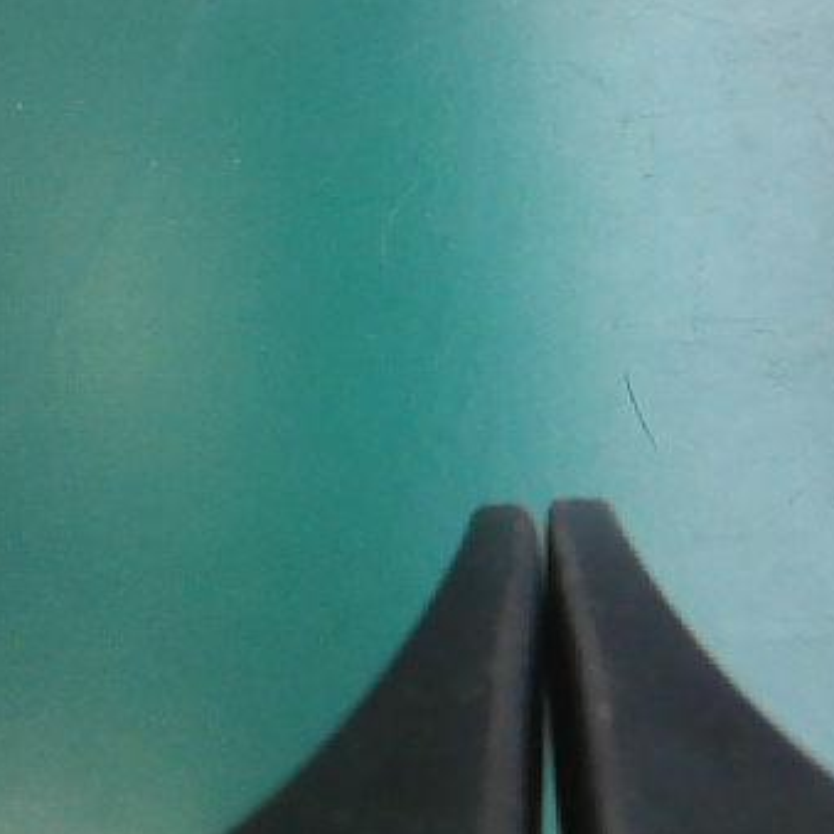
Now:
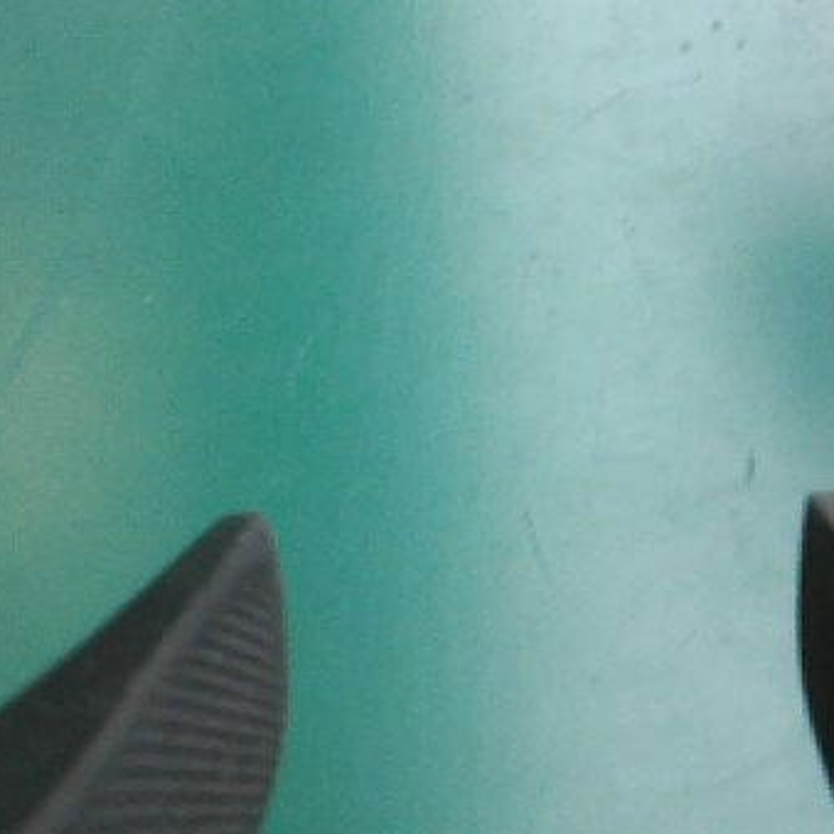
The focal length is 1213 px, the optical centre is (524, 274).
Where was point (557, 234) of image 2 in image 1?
[651, 95]
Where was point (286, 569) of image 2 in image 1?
[380, 427]
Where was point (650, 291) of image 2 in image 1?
[751, 152]
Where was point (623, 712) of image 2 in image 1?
[728, 571]
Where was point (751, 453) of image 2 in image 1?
out of view
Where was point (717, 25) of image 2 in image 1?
out of view
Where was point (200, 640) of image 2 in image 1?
on the gripper
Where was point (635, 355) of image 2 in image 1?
[736, 217]
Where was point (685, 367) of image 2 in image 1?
[788, 229]
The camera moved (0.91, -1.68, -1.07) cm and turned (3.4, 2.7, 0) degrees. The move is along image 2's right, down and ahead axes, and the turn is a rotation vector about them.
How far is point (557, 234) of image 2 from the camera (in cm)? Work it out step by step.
Same point in image 1: (651, 95)
Lens distortion: small
Corrected for the turn = (651, 95) rotated by (-3.4, -2.7, 0) degrees = (593, 169)
Shift in y = 169 − 234 = -65 px
Pixels from centre = 169 − 274 = -105 px
Depth = (focal length × move down − pixels from centre × move ahead) ÷ shift = (1213 × (-1.68) − (-105) × (-1.07)) ÷ (-65) = (-2037.84 − 112.35) ÷ (-65) = -2150.19 ÷ (-65) = 33.1 cm
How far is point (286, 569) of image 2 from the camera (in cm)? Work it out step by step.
Same point in image 1: (380, 427)
Lens distortion: small
Corrected for the turn = (380, 427) rotated by (-3.4, -2.7, 0) degrees = (320, 502)
Shift in y = 502 − 569 = -67 px
Pixels from centre = 502 − 274 = 228 px
Depth = (focal length × move down − pixels from centre × move ahead) ÷ shift = (1213 × (-1.68) − 228 × (-1.07)) ÷ (-67) = (-2037.84 − (-243.96)) ÷ (-67) = -1793.88 ÷ (-67) = 26.8 cm
